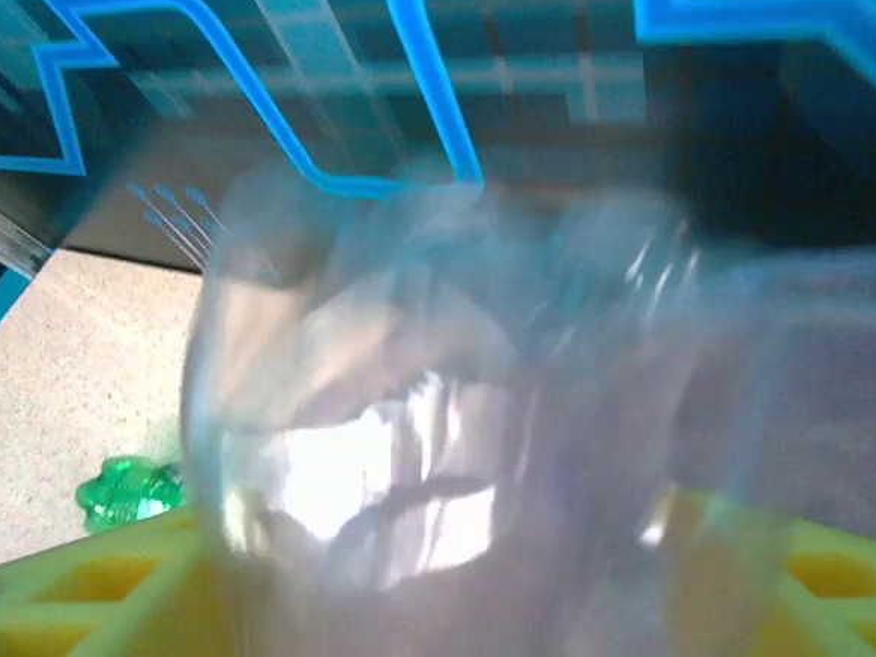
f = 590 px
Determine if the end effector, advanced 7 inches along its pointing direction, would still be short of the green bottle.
yep

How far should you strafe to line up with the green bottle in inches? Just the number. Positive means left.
8.9

